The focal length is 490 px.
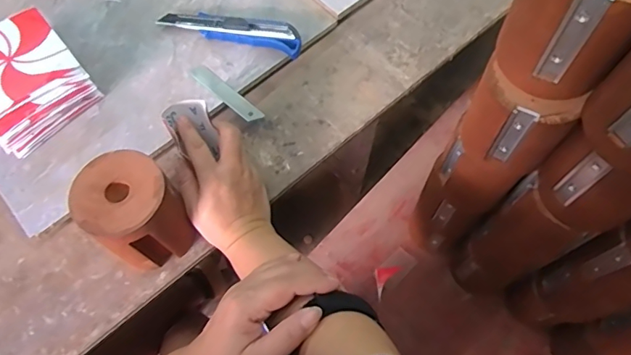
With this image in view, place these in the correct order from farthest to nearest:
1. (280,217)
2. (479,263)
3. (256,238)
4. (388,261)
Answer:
1. (280,217)
2. (388,261)
3. (479,263)
4. (256,238)

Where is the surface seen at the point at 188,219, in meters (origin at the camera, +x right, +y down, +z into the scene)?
(-0.119, 0.040, 0.458)

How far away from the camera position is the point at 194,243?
1.562ft

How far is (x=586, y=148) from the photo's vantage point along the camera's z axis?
0.345m

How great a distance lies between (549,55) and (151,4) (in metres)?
0.461

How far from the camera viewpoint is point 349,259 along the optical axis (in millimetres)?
706

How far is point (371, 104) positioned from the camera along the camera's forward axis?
536mm

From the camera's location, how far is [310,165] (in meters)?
0.514

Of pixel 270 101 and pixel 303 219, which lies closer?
pixel 270 101

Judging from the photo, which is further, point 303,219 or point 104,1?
point 303,219

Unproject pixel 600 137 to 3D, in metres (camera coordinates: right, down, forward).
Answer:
(0.189, -0.027, 0.323)

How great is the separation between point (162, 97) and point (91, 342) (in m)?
0.257

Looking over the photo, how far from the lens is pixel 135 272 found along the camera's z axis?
473 millimetres

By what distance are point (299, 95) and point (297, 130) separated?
4.3cm

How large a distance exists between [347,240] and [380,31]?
0.303m

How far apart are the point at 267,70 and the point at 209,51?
0.240 ft

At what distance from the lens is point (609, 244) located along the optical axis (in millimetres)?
423

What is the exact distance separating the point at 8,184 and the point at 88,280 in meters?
0.134

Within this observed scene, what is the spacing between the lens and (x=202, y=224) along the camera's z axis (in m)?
0.445

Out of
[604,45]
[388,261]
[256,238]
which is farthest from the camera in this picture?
[388,261]

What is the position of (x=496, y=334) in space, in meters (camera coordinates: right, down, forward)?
(0.243, 0.211, 0.653)

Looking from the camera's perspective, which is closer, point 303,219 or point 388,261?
point 388,261

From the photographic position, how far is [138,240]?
399 mm
